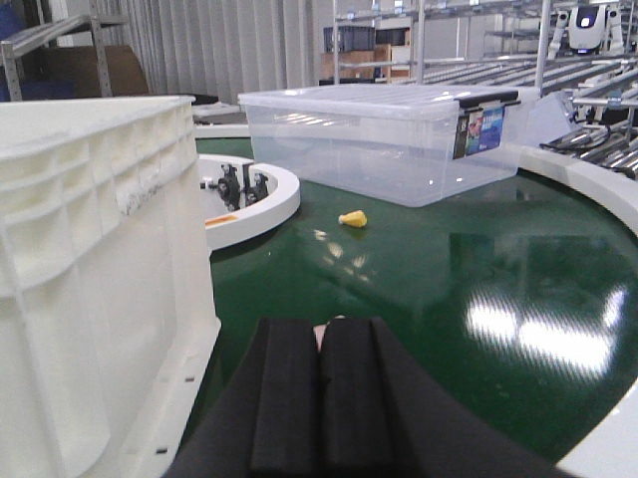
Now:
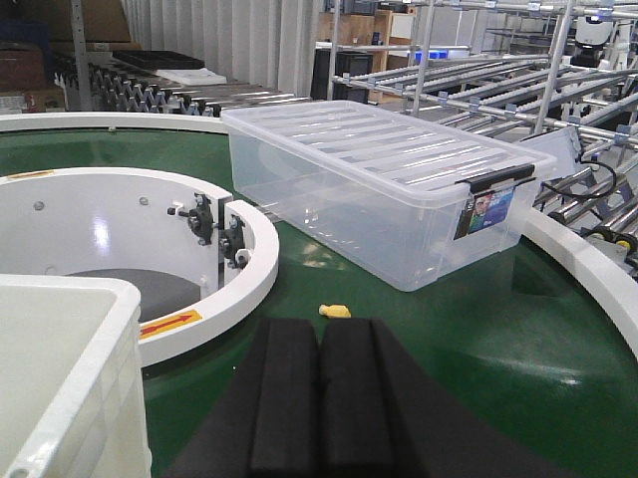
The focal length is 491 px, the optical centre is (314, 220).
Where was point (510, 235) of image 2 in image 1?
[508, 167]
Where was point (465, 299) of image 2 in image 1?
[469, 207]
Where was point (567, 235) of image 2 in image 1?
[559, 157]
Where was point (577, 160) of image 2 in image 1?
[572, 120]
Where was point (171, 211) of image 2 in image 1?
[202, 185]
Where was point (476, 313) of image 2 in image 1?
[479, 213]
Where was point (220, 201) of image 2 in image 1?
[244, 166]
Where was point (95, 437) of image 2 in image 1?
[174, 168]
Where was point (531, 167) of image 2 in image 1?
[516, 92]
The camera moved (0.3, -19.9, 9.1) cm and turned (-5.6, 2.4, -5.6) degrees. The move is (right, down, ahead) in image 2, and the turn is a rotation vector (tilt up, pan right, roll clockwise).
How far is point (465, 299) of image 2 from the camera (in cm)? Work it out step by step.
In image 1: (469, 207)
Lens distortion: small
With the camera's turn undone = (469, 207) rotated by (5.6, -2.4, 5.6) degrees = (450, 173)
Disparity in y = 173 - 299 = -126 px
Pixels from centre = 173 - 220 = -47 px
Depth = (focal length * move down - pixels from centre * move ahead) / disparity = (491 * (-19.9) - (-47) * 9.1) / (-126) = (-9770.9 - (-427.7)) / (-126) = -9343.2 / (-126) = 74.2 cm
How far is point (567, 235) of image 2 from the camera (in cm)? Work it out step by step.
In image 1: (559, 157)
Lens distortion: small
With the camera's turn undone = (559, 157) rotated by (5.6, -2.4, 5.6) degrees = (544, 133)
Disparity in y = 133 - 235 = -102 px
Pixels from centre = 133 - 220 = -87 px
Depth = (focal length * move down - pixels from centre * move ahead) / disparity = (491 * (-19.9) - (-87) * 9.1) / (-102) = (-9770.9 - (-791.7)) / (-102) = -8979.2 / (-102) = 88.0 cm
